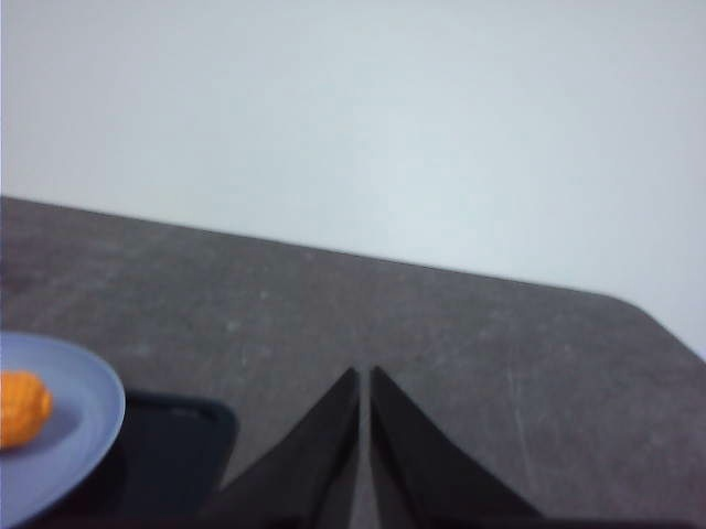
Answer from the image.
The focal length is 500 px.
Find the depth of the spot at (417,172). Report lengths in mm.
I'd estimate 711 millimetres.
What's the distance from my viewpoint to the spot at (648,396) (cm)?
Estimated at 52.3 centimetres.
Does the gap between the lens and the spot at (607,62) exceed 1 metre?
No.
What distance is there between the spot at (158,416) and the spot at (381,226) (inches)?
They're about 17.8 inches apart.
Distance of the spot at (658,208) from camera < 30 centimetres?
No.
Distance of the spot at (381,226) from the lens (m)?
Estimated at 0.742 metres.
